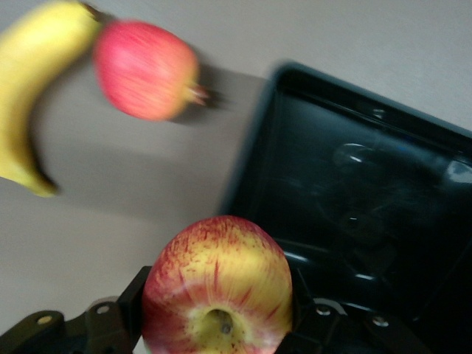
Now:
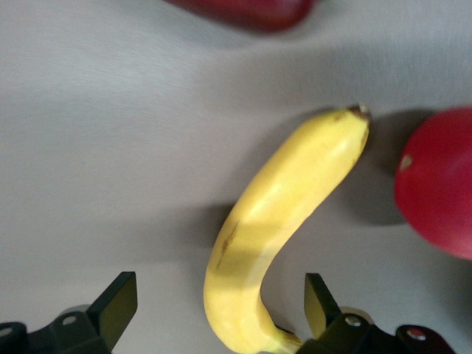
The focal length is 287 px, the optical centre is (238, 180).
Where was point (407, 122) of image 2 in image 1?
hidden
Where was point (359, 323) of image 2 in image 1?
on the gripper
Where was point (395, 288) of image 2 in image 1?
[126, 165]
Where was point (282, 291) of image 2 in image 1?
[44, 144]
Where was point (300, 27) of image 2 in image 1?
out of view
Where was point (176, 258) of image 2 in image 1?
out of view
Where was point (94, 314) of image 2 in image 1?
on the gripper
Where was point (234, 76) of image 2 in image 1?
out of view
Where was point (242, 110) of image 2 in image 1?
out of view
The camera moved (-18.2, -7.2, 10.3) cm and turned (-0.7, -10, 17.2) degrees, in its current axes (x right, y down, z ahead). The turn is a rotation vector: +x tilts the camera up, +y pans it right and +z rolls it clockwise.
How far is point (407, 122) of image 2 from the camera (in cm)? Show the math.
In image 1: hidden, so can't triangulate
Estimated depth ≈ 17.1 cm
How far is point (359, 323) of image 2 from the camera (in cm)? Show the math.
In image 1: it moves with the camera, so can't triangulate
Estimated depth ≈ 10.3 cm
